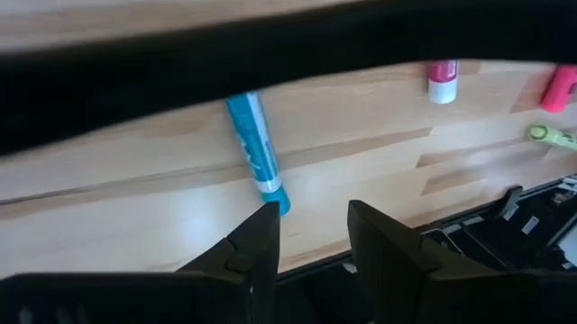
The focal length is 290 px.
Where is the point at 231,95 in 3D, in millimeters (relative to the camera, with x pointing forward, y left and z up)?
(151, 31, 36)

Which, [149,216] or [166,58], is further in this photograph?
[149,216]

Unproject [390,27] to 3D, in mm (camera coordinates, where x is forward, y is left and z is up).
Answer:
(165, -57, 78)

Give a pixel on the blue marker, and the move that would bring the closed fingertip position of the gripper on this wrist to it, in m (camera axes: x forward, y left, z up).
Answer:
(257, 154), offset (0.059, 0.029, 0.025)

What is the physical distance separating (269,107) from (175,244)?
11.7 cm

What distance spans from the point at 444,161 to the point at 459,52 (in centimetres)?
11.8

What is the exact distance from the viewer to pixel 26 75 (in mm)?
113

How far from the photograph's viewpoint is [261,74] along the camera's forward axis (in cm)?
15.5

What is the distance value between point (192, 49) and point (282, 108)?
0.060m

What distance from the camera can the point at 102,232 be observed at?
173mm

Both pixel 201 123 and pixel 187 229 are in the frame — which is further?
pixel 187 229

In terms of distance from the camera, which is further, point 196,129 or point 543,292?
point 196,129

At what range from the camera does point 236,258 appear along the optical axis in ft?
0.209

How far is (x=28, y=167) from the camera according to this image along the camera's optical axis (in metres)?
0.136

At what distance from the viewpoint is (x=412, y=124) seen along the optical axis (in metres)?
0.230

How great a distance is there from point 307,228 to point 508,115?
8.80 inches

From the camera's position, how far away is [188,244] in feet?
0.683

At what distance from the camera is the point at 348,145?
0.704ft
